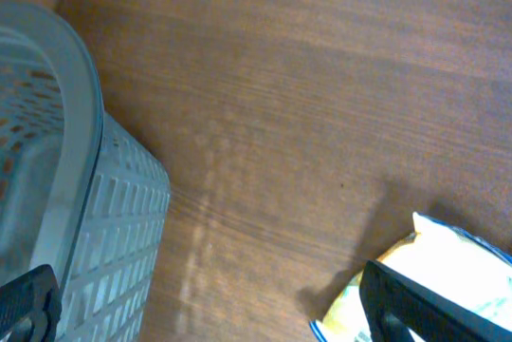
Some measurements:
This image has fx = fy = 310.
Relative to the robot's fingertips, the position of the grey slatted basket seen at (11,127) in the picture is higher.
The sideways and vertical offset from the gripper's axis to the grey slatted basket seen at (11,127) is 25.0 cm left and 4.6 cm down.
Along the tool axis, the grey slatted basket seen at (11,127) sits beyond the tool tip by 29.5 cm.
